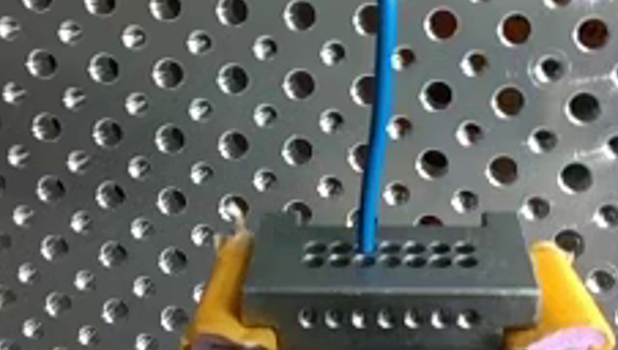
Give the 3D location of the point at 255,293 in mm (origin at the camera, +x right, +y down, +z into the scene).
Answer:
(-8, 18, 124)

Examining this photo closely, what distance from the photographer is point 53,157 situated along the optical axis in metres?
0.266

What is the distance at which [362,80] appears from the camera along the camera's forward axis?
0.775 ft

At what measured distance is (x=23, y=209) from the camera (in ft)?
0.905

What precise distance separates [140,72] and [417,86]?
0.272 feet

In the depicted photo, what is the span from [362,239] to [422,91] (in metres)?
0.108

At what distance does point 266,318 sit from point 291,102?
0.123 m

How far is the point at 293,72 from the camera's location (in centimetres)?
23.9

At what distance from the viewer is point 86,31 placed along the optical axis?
0.822ft

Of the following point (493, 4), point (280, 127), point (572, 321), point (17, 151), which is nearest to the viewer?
point (572, 321)

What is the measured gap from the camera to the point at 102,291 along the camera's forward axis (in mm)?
277

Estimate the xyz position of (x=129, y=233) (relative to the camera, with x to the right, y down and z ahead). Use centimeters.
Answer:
(-5.6, 1.9, 26.8)

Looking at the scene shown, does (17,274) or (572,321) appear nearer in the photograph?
(572,321)

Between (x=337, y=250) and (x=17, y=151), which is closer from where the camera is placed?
(x=337, y=250)

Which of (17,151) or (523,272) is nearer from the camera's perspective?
(523,272)

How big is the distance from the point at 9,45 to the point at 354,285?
0.578ft

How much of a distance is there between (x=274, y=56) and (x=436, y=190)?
6.1 cm

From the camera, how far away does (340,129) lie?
240mm

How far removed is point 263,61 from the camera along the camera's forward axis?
239 mm

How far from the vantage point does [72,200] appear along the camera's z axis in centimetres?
26.9

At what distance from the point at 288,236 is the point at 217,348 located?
0.021 meters

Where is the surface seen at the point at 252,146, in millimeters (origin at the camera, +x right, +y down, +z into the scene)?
(-17, -9, 247)

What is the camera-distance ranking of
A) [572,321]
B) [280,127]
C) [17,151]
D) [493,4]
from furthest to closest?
[17,151]
[280,127]
[493,4]
[572,321]
